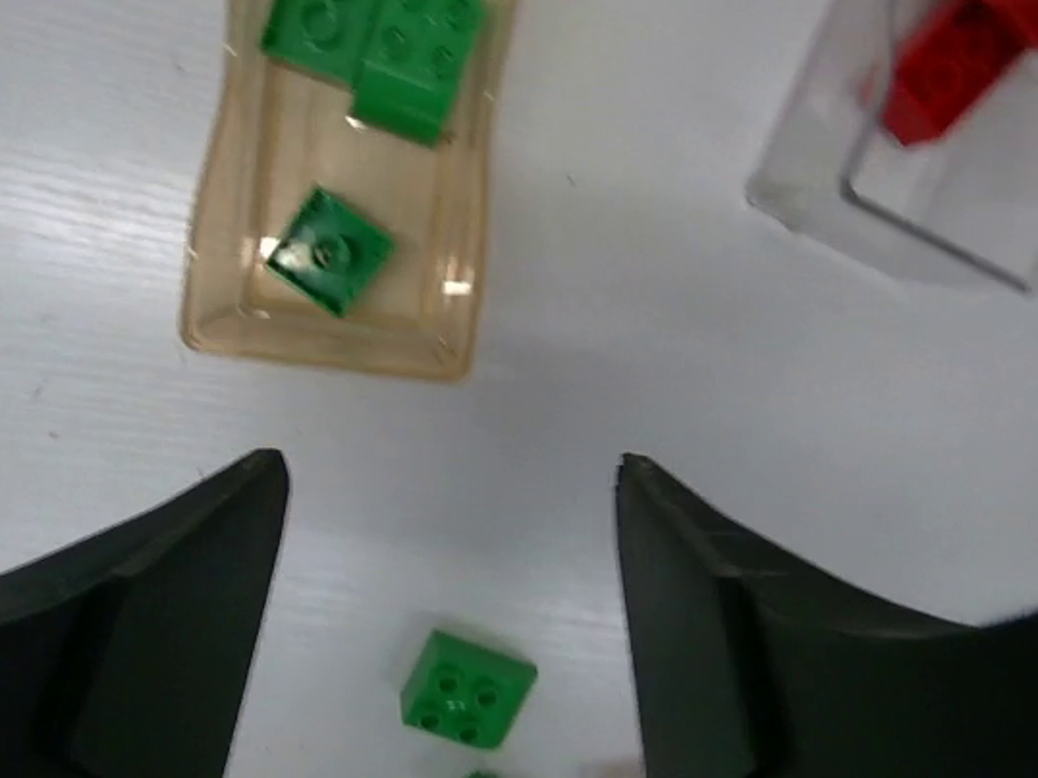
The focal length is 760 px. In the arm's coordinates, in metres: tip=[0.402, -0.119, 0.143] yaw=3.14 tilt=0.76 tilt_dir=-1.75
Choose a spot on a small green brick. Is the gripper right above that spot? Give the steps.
Small green brick: pixel (328, 253)
Where the gripper would land: (397, 383)
Offset right in the image ~ -0.023 m
Offset up in the image ~ 0.046 m
Image right, in the arm's axes = (cos(yaw), sin(yaw)) = (cos(3.14), sin(3.14)) = (-1.000, 0.002)
Image up, in the arm's axes = (-sin(yaw), cos(yaw)) = (-0.002, -1.000)
Move = offset right * image right + offset up * image up = -0.023 * (-1.000, 0.002) + 0.046 * (-0.002, -1.000) = (0.023, -0.046) m
Target = tip + move = (0.402, -0.119) + (0.023, -0.046) = (0.425, -0.165) m
Distance to move = sqrt(0.023**2 + (-0.046)**2) = 0.051 m
Lined up (within 0.02 m)? 0.051 >= 0.02, so no
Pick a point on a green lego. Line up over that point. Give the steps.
Green lego: pixel (465, 690)
Where the gripper would land: (397, 383)
Offset right in the image ~ 0.023 m
Offset up in the image ~ -0.114 m
Image right, in the arm's axes = (cos(yaw), sin(yaw)) = (cos(3.14), sin(3.14)) = (-1.000, 0.002)
Image up, in the arm's axes = (-sin(yaw), cos(yaw)) = (-0.002, -1.000)
Move = offset right * image right + offset up * image up = 0.023 * (-1.000, 0.002) + (-0.114) * (-0.002, -1.000) = (-0.023, 0.114) m
Target = tip + move = (0.402, -0.119) + (-0.023, 0.114) = (0.379, -0.005) m
Distance to move = sqrt((-0.023)**2 + 0.114**2) = 0.116 m
Lined up before the move (within 0.02 m)? 0.116 >= 0.02, so no
